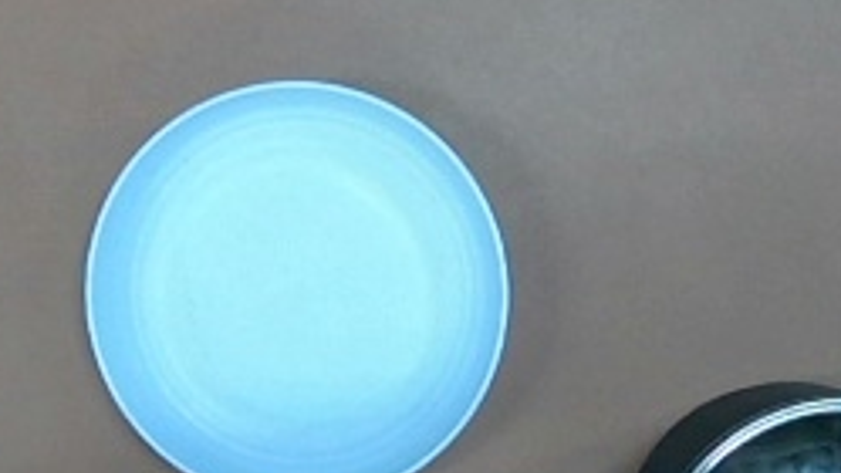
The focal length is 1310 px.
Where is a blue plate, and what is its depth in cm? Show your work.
Location: (295, 251)
Endpoints: (108, 388), (483, 200)
Apparent span = sqrt((483 - 108)^2 + (388 - 200)^2) = 419 px
True span ≈ 19.8 cm
Depth = focal length * true span / apparent span = 1310 * 19.8 / 419 = 61.9 cm
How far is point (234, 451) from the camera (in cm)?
63.5
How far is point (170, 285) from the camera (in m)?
0.630
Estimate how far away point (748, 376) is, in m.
0.638
